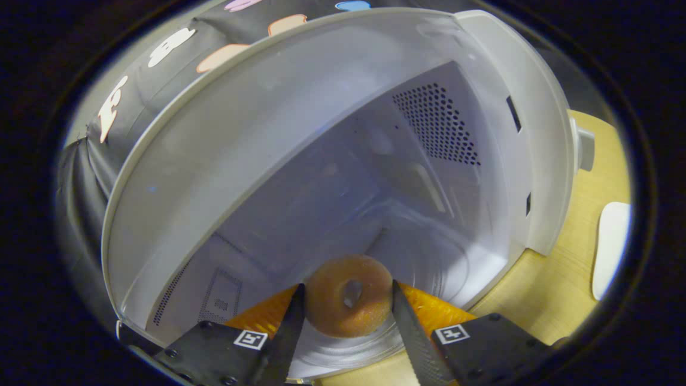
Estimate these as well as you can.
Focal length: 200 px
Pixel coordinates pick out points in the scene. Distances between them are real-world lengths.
**how far away is the spot at (485, 241) from the spot at (397, 240)
Answer in a sentence.**
The Euclidean distance from the spot at (397, 240) to the spot at (485, 241) measures 107 mm.

**What's farther from the viewpoint: the spot at (397, 240) or the spot at (434, 282)? Answer in a sentence.**
Out of the spot at (397, 240) and the spot at (434, 282), the one further from the camera is the spot at (397, 240).

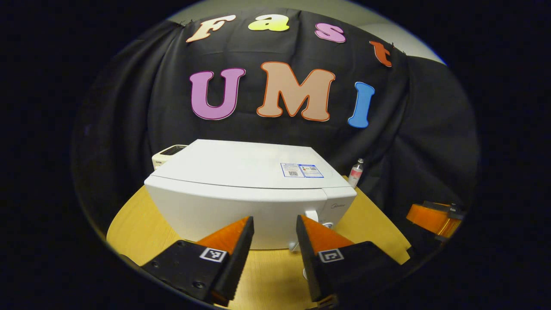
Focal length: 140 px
**how far away is the spot at (271, 78) from the spot at (352, 82)
Answer in a sentence.**
The Euclidean distance from the spot at (352, 82) to the spot at (271, 78) measures 396 mm.

**What's farther from the viewpoint: the microwave at (252, 189) or the spot at (271, 78)? Answer in a sentence.**
Out of the microwave at (252, 189) and the spot at (271, 78), the one further from the camera is the spot at (271, 78).

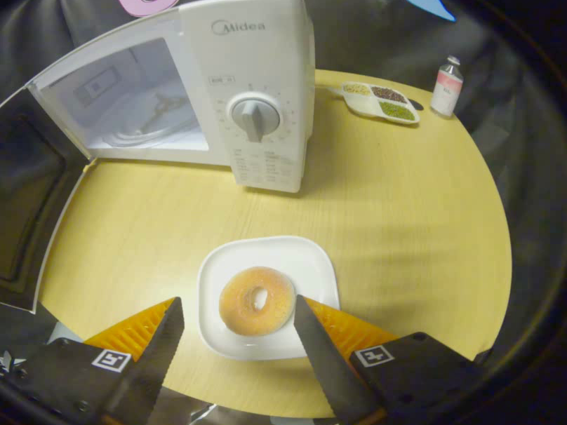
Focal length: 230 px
**how far away is the spot at (157, 126) from the round wooden table at (404, 191)
Answer in a sentence.**
The Euclidean distance from the round wooden table at (404, 191) to the spot at (157, 126) measures 389 mm.

**What's farther from the viewpoint: the white microwave at (242, 85) or the round wooden table at (404, 191)? Answer in a sentence.**
Out of the white microwave at (242, 85) and the round wooden table at (404, 191), the one further from the camera is the round wooden table.

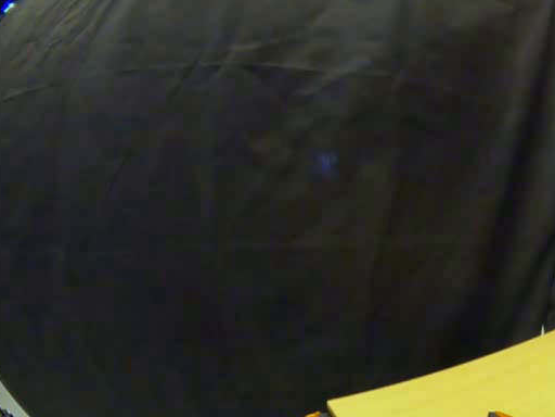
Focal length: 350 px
**how far away is the table at (452, 413) from the spot at (293, 16)
Answer in a sentence.**
The Euclidean distance from the spot at (293, 16) to the table at (452, 413) measures 832 mm.

**What's farther from the viewpoint: the spot at (293, 16) or the table at (452, 413)? Answer in a sentence.**
Out of the spot at (293, 16) and the table at (452, 413), the one further from the camera is the spot at (293, 16).

